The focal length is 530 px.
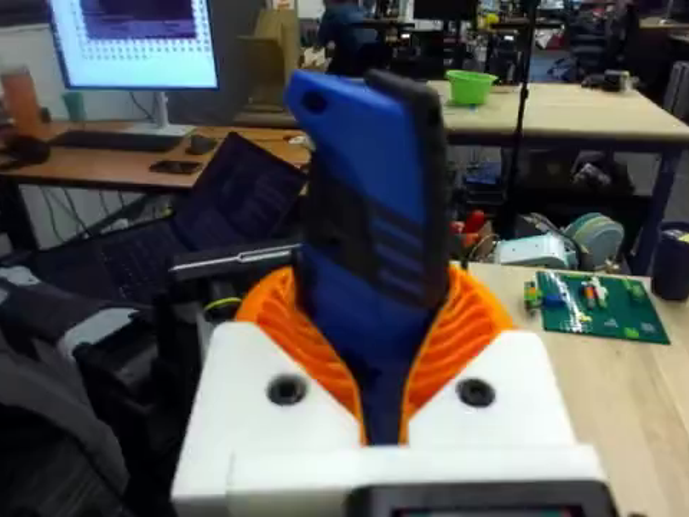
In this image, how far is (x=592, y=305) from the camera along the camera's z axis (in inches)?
29.50

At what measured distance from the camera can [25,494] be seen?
1.543 meters

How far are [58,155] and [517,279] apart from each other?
1.594m

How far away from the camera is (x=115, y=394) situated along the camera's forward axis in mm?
352

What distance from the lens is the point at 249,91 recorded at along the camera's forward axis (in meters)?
2.350

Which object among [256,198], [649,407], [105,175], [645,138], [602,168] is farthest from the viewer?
[602,168]

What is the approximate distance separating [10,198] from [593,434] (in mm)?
2348

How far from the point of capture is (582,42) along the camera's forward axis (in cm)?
489.1

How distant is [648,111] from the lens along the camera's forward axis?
2.150 metres

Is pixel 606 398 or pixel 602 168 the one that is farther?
pixel 602 168

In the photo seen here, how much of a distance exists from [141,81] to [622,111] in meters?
1.891

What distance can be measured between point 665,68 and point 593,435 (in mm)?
5171

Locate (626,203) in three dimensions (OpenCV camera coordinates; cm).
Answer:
(124.0, -24.4, 225.0)

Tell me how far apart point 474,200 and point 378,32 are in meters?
1.323

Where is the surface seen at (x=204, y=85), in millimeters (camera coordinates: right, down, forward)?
(-456, -567, 1732)

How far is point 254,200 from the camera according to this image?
87.0cm

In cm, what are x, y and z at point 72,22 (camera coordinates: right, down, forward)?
(-87.8, -76.5, 172.7)

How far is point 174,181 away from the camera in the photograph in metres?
1.536

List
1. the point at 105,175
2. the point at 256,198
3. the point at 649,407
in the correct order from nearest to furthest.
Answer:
the point at 649,407 → the point at 256,198 → the point at 105,175

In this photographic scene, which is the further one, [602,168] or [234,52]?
[602,168]

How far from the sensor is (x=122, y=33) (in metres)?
1.703

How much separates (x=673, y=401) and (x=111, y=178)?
4.959 feet

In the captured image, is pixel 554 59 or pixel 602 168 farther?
pixel 554 59
